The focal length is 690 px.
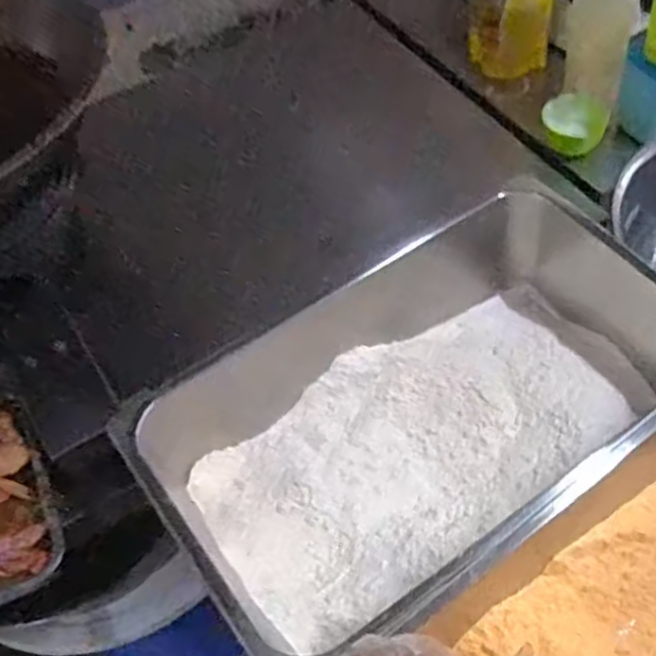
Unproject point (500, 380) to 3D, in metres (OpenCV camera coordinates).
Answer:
(0.199, 0.062, 0.768)

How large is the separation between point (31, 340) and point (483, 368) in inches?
20.37

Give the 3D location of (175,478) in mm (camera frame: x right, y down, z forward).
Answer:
(-151, 160, 728)

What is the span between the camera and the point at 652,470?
2.226 ft

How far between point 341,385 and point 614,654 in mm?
403

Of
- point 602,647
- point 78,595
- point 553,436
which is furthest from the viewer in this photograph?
point 78,595

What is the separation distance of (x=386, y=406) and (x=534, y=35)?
0.64m

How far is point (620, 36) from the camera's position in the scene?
3.035 feet

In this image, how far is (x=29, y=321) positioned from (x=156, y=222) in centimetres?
19.2

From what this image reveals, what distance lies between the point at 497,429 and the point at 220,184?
0.48 meters

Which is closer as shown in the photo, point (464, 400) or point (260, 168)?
point (464, 400)

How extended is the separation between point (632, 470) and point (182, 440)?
469 millimetres

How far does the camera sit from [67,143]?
2.946ft

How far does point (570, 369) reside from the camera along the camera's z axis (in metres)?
0.77

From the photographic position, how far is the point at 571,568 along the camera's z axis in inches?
24.05

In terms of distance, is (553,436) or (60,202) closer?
(553,436)

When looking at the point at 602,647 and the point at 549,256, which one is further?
the point at 549,256

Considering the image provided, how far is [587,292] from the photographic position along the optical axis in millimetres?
800

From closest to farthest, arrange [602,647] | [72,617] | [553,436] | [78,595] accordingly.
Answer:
[602,647] → [553,436] → [78,595] → [72,617]

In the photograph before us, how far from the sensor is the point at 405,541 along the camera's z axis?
660 mm

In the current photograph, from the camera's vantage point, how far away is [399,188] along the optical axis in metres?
0.98

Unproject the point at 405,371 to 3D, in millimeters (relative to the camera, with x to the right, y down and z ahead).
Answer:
(92, 53, 784)

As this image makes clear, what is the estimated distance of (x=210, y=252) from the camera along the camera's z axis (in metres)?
0.98
